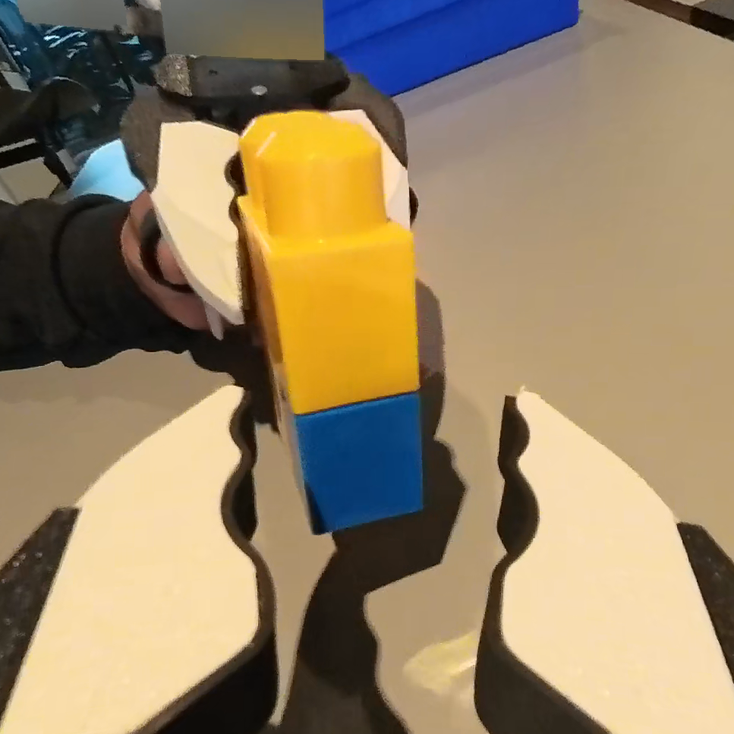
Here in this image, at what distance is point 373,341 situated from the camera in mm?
137

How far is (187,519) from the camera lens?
0.281 feet

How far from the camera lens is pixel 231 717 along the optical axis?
0.07 metres

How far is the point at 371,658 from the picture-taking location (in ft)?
0.58

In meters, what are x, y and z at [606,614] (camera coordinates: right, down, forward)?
(0.029, 0.030, 0.071)

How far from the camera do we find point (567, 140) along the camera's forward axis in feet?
1.33

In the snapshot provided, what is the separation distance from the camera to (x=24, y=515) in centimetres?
28.1

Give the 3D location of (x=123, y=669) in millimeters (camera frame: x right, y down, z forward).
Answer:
(-27, 33, 64)

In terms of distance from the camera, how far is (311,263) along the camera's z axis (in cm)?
12.7

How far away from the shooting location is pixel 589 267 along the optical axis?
11.59 inches

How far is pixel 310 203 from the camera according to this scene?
0.13 meters
